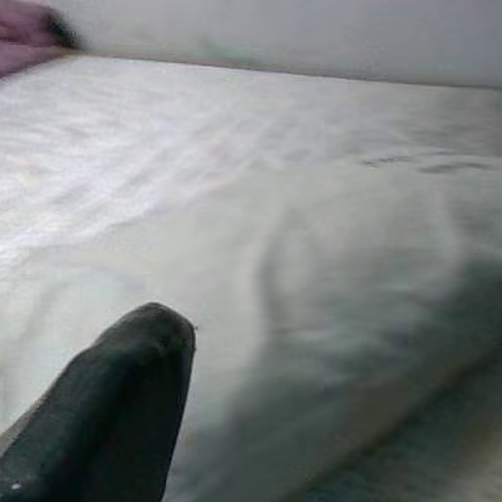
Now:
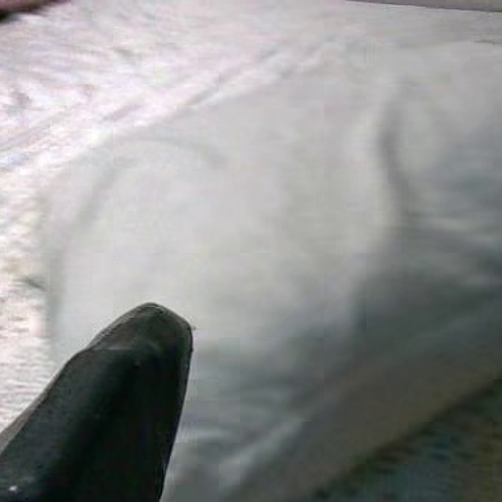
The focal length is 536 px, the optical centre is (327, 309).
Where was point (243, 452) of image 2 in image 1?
out of view
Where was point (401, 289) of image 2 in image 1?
[268, 393]
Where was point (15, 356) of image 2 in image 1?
out of view
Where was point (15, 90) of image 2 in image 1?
out of view
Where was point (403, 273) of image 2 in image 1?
[270, 380]
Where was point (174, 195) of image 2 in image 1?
[99, 319]
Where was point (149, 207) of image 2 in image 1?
[80, 329]
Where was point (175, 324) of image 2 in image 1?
on the gripper
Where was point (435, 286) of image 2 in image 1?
[297, 387]
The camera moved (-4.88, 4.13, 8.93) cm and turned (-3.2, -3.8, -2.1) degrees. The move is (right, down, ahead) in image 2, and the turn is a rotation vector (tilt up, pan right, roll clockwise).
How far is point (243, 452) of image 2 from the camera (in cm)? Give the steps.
In image 1: out of view, so can't triangulate
Depth by eye ≈ 20.5 cm
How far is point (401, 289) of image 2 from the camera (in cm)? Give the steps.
In image 1: (268, 393)
Lens distortion: small
With the camera's turn undone = (268, 393) rotated by (3.2, 3.8, 2.1) degrees = (302, 361)
Disparity in x = 302 - 401 = -99 px
Pixels from centre = 302 - 327 = -25 px
Depth = (focal length · move right - pixels from centre · move ahead) / disparity = (536 · (-4.88) - (-25) · 8.93) / (-99) = (-2615.68 - (-223.25)) / (-99) = -2392.43 / (-99) = 24.2 cm
